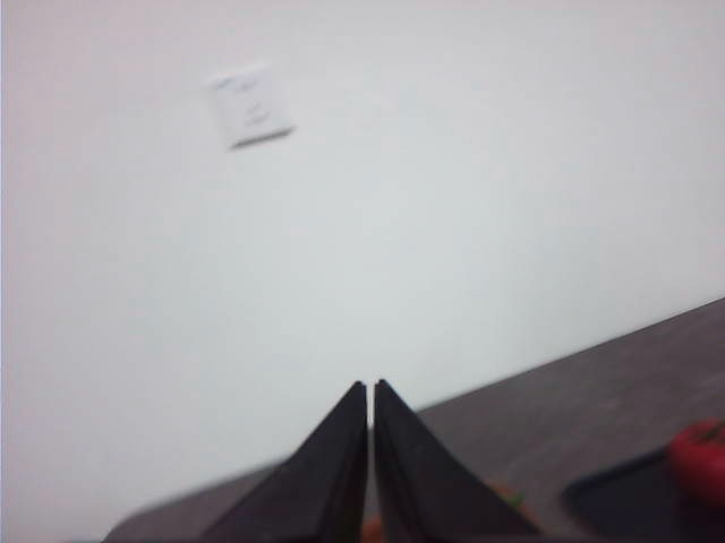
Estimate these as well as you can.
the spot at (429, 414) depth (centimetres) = 77.9
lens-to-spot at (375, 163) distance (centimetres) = 74.3
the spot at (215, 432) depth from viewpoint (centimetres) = 72.5
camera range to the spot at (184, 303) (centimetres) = 69.6
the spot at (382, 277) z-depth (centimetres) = 76.1
